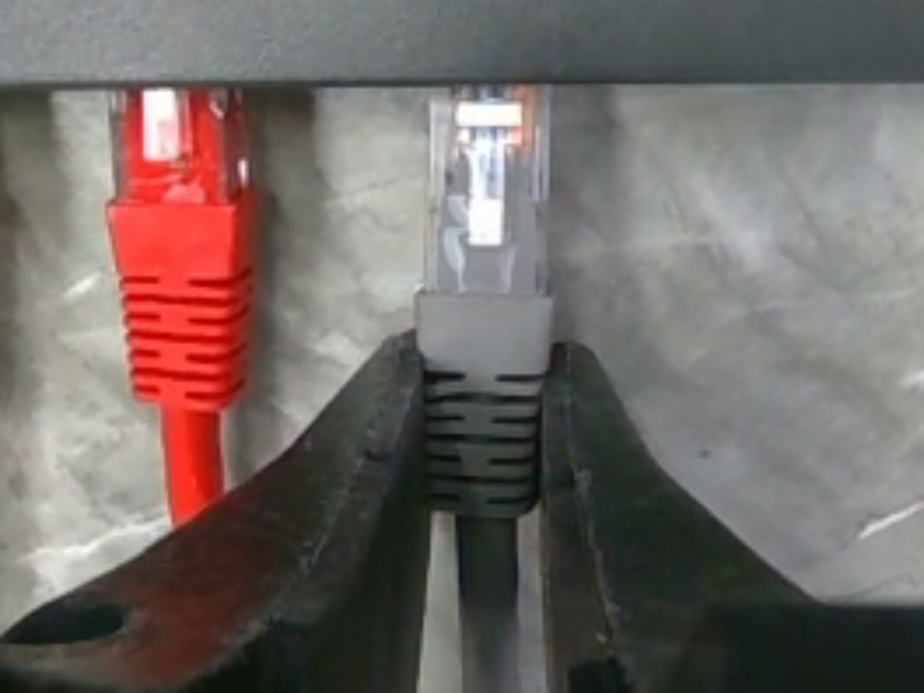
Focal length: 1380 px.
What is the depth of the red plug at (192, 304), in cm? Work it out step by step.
Physical span: about 1.3 cm
Edges: (124, 304), (253, 304)
Apparent span = 253 - 124 = 129 px
Depth = focal length * physical span / apparent span = 1380 * 1.3 / 129 = 13.9 cm
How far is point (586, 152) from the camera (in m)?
0.148
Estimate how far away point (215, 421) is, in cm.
14.5
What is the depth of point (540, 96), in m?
0.132
